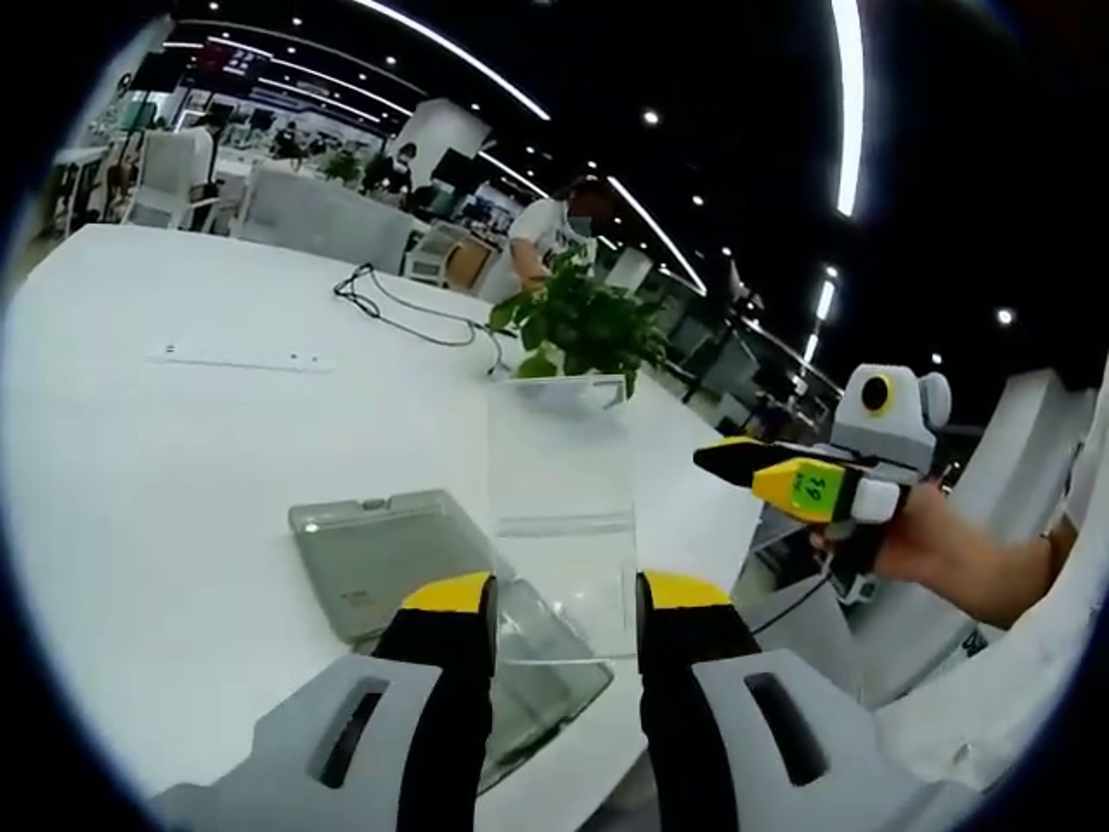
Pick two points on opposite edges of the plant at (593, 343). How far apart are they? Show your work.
Real size ~ 27.0 cm
Edges: (520, 295), (637, 372)
Apparent size = sqrt((637 - 520)**2 + (372 - 295)**2) = 140 px
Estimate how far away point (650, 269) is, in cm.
523.3
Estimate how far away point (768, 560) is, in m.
2.48
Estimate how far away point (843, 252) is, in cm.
269.9
